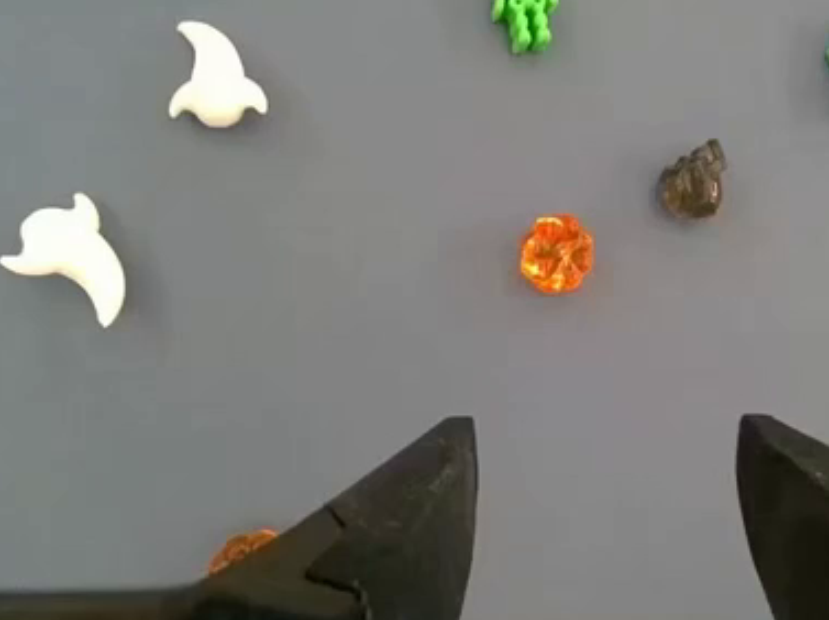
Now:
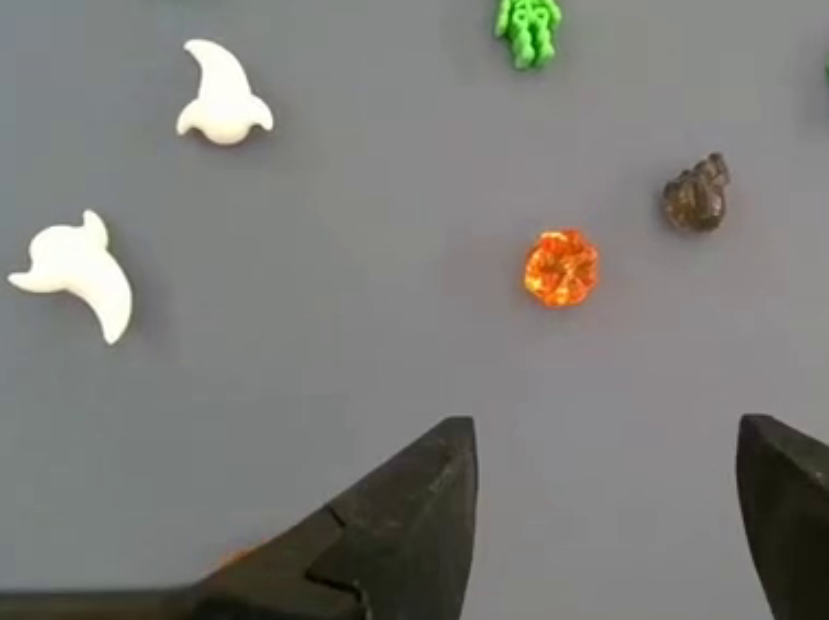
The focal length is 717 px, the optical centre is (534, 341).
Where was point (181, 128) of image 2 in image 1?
[173, 111]
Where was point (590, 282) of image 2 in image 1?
[586, 268]
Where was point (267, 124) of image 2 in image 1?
[261, 107]
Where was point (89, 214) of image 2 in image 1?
[80, 196]
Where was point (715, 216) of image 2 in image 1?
[712, 203]
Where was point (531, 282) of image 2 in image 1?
[527, 267]
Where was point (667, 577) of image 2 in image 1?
[661, 564]
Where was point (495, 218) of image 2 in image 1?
[491, 204]
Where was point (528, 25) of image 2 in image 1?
[525, 9]
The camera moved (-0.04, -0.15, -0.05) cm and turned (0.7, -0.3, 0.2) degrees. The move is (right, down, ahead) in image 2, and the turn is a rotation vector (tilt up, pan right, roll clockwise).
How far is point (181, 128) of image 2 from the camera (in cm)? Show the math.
Match in image 1: (173, 111)
Lens distortion: small
Without the rotation = (173, 111) rotated by (-0.7, 0.3, -0.2) degrees = (178, 122)
Shift in y = 122 − 128 = -6 px, too small to triangulate
Estimated depth ≈ 19.4 cm
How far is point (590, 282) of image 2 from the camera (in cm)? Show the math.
Match in image 1: (586, 268)
Lens distortion: small
Without the rotation = (586, 268) rotated by (-0.7, 0.3, -0.2) degrees = (589, 277)
Shift in y = 277 − 282 = -5 px, too small to triangulate
Estimated depth ≈ 21.7 cm
